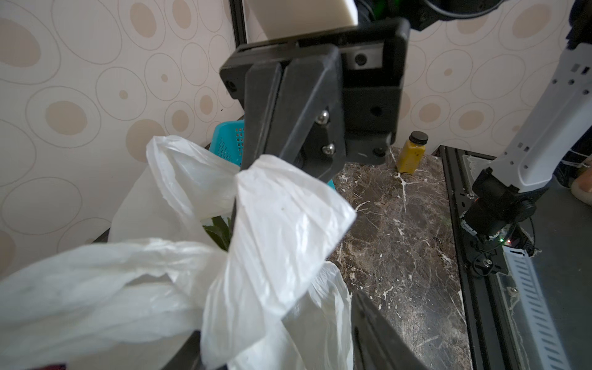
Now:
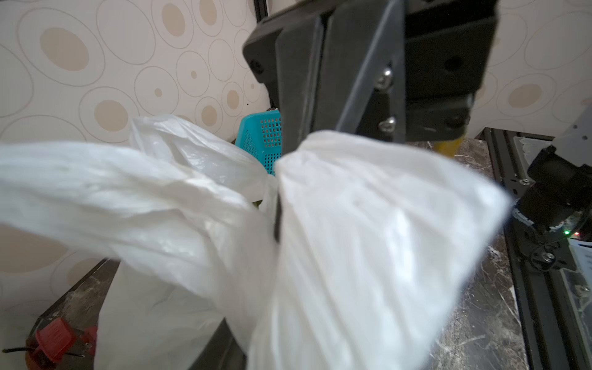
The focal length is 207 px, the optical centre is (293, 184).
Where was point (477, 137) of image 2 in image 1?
[434, 153]
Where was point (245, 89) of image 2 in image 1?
[219, 95]
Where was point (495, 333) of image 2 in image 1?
[446, 333]
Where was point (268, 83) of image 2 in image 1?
moved
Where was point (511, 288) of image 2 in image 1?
[459, 291]
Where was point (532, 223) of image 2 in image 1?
[476, 233]
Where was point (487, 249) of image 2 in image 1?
[441, 256]
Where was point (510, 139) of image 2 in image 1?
[460, 156]
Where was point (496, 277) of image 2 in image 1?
[447, 282]
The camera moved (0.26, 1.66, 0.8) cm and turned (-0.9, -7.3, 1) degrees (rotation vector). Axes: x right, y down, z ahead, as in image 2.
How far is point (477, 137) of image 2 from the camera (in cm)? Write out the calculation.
Same point in image 1: (434, 153)
Lens distortion: small
With the camera's turn undone = (434, 153) rotated by (0.9, 7.3, -1) degrees = (476, 143)
Shift in y = 143 - 137 = 6 px, too small to triangulate
Estimated depth ≈ 63.8 cm
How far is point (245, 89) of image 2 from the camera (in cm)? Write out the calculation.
Same point in image 1: (219, 95)
Lens distortion: small, but non-square pixels can throw off triangulation
Estimated depth ≈ 74.3 cm
